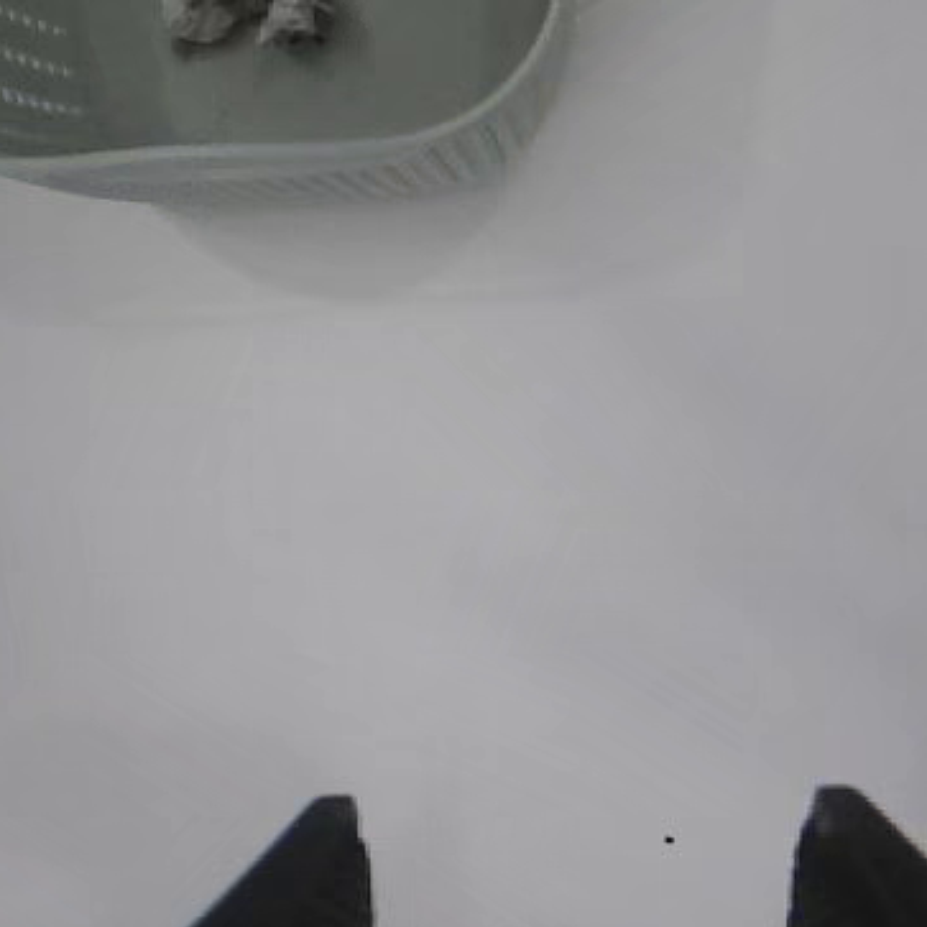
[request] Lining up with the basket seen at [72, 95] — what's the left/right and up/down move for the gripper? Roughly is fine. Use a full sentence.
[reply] To aim the arm at the basket seen at [72, 95], jog it 12cm to the left and 5cm up.
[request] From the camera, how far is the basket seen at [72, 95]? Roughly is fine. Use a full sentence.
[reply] From where the picture was taken, the basket seen at [72, 95] is about 32cm away.
